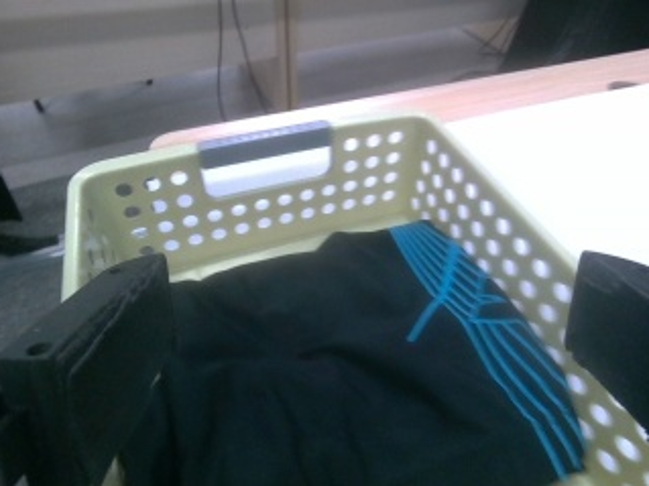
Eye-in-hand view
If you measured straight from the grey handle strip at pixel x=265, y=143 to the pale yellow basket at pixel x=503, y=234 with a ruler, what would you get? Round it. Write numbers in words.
fourteen centimetres
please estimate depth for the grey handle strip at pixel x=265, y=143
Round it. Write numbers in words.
twenty-five centimetres
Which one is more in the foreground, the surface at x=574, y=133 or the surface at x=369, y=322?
the surface at x=369, y=322
